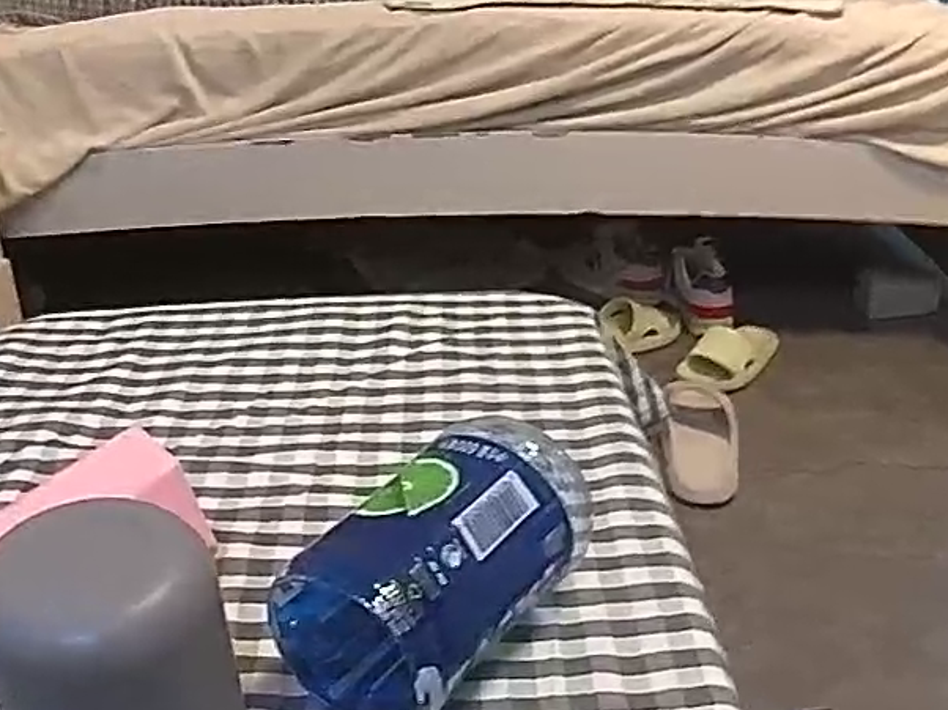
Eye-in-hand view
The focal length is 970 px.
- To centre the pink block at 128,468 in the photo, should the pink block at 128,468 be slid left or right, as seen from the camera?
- right
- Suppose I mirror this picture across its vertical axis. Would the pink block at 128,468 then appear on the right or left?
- right
